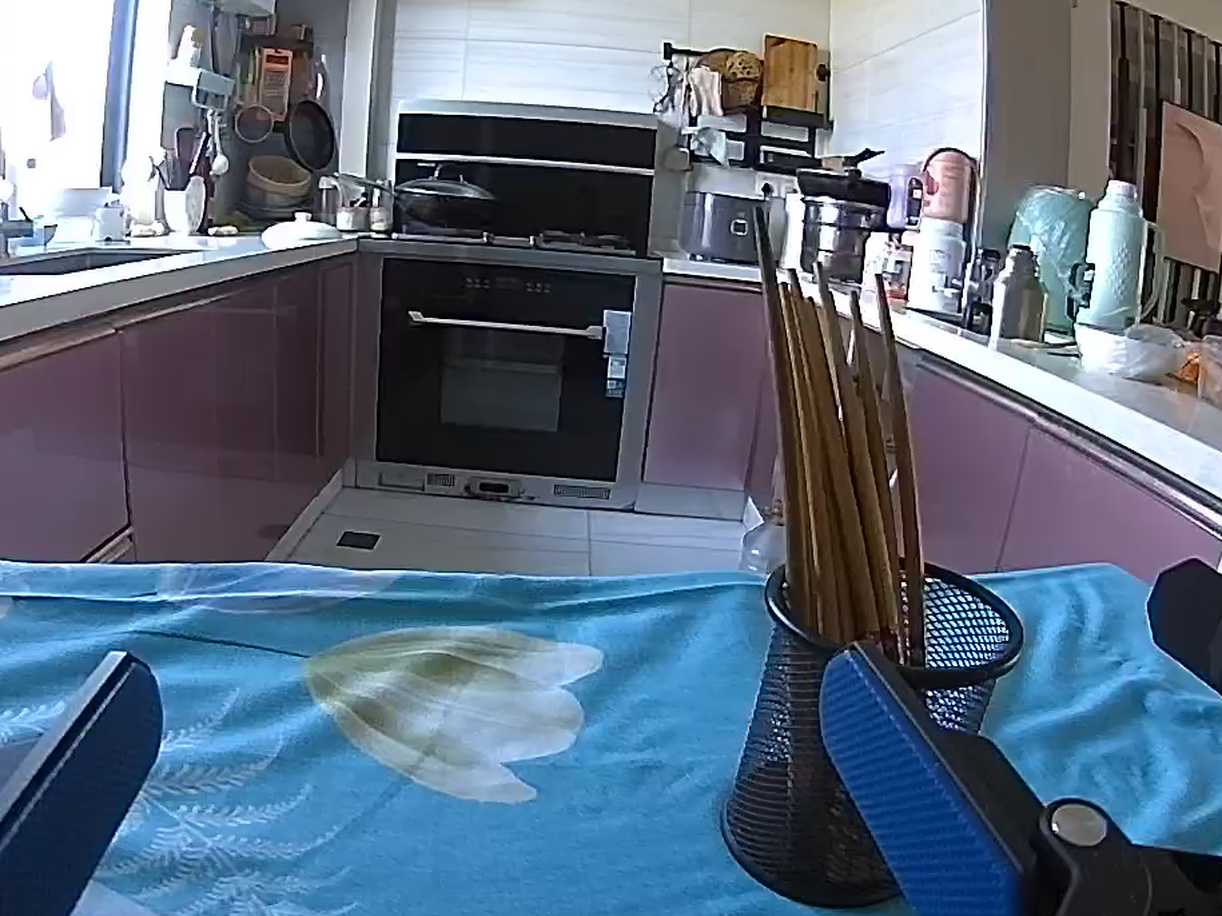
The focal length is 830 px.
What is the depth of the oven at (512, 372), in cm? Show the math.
Physical span ≈ 87.3 cm
Endpoints: (363, 360), (649, 384)
Apparent span = sqrt((649 - 363)^2 + (384 - 360)^2) = 287 px
Distance from the camera = focal length * physical span / apparent span = 830 * 87.3 / 287 = 252.5 cm
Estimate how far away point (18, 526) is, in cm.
86.7
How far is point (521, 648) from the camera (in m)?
0.388
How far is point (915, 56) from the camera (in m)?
1.895
